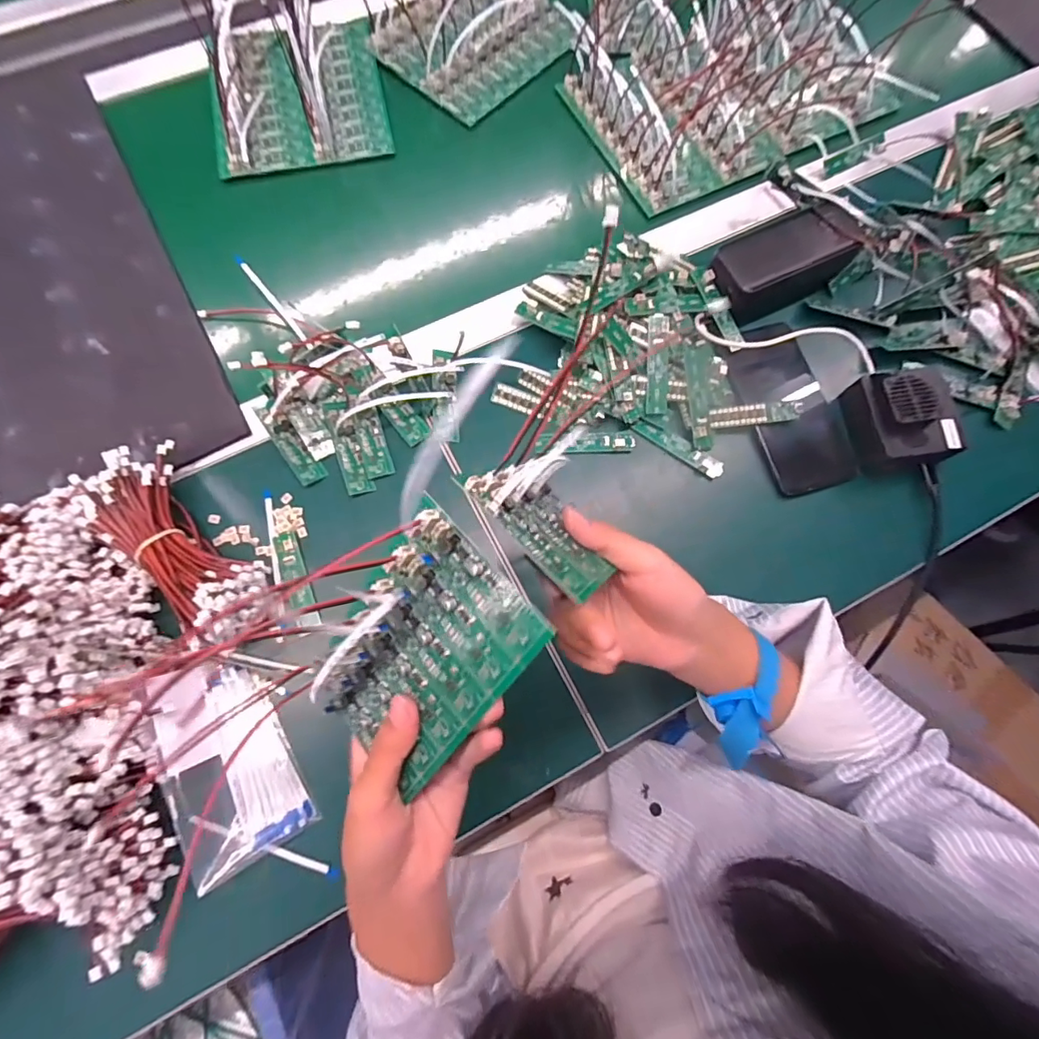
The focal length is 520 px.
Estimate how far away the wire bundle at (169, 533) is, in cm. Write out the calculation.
Opposite edges: (110, 449), (241, 631)
Actual span ≈ 16.9 cm
Span in pixels = sqrt((241 - 110)^2 + (631 - 449)^2) = 224 px
Depth = focal length * actual span / span in pixels = 520 * 16.9 / 224 = 39.2 cm
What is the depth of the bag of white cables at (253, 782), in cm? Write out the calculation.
Opposite edges: (185, 676), (259, 857)
Actual span ≈ 13.9 cm
Span in pixels = sqrt((259 - 185)^2 + (857 - 676)^2) = 196 px
Depth = focal length * actual span / span in pixels = 520 * 13.9 / 196 = 36.9 cm
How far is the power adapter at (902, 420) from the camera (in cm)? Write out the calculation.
Opposite edges: (848, 436), (956, 406)
Actual span ≈ 9.4 cm
Span in pixels = sqrt((956 - 848)^2 + (436 - 406)^2) = 112 px
Depth = focal length * actual span / span in pixels = 520 * 9.4 / 112 = 43.6 cm
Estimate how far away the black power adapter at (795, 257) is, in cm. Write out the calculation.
Opposite edges: (719, 291), (856, 221)
Actual span ≈ 14.0 cm
Span in pixels = sqrt((856 - 719)^2 + (291 - 221)^2) = 154 px
Depth = focal length * actual span / span in pixels = 520 * 14.0 / 154 = 47.3 cm
